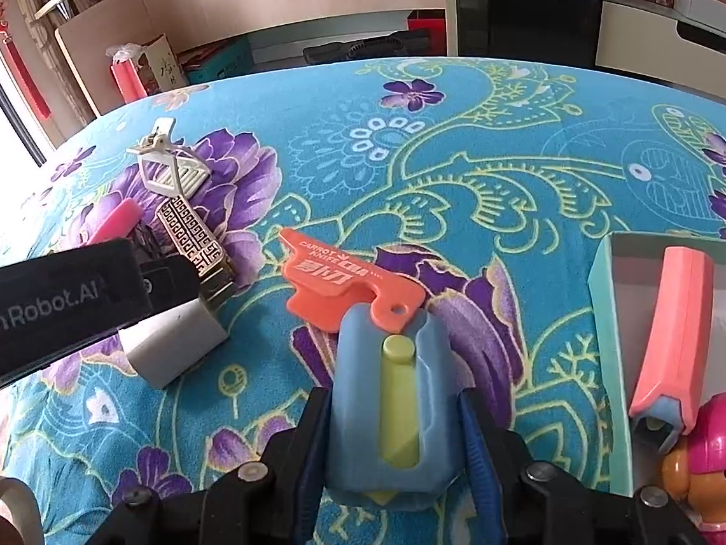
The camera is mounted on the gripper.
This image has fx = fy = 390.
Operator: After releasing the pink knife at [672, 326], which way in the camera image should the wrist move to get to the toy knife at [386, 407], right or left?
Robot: left
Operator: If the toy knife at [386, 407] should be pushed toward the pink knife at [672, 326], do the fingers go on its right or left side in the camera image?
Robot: left
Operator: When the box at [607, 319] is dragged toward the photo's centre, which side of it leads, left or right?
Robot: left
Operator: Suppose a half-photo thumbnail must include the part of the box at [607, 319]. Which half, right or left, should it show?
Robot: right
